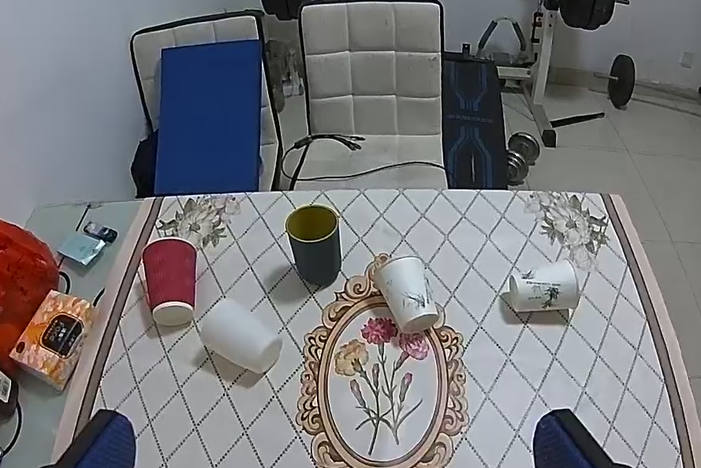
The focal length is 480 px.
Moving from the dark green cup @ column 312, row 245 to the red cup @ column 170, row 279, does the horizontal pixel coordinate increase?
no
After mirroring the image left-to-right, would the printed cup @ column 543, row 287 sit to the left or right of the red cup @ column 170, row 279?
left
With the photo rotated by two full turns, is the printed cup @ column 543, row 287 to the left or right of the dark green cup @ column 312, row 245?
right
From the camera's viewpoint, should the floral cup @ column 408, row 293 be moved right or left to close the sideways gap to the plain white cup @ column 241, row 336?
left
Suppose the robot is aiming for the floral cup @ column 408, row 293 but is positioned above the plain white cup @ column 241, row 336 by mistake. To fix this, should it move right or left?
right
